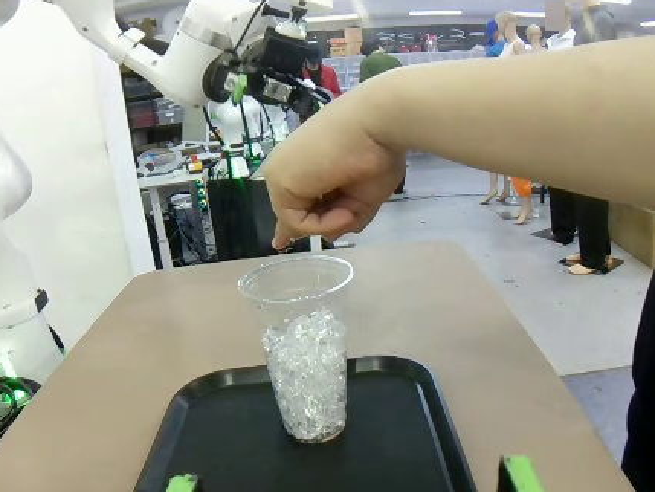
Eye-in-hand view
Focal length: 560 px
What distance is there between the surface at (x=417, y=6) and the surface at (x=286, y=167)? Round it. It's about 583 cm.
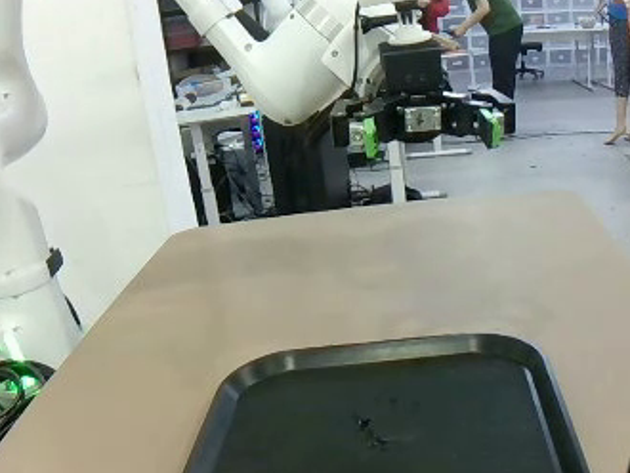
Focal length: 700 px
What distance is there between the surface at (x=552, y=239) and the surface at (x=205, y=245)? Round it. It's about 46 cm.
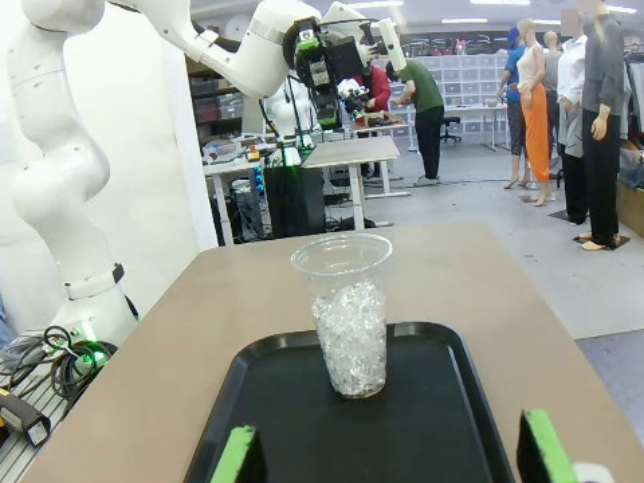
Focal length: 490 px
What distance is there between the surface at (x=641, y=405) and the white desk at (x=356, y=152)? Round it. It's about 230 cm.
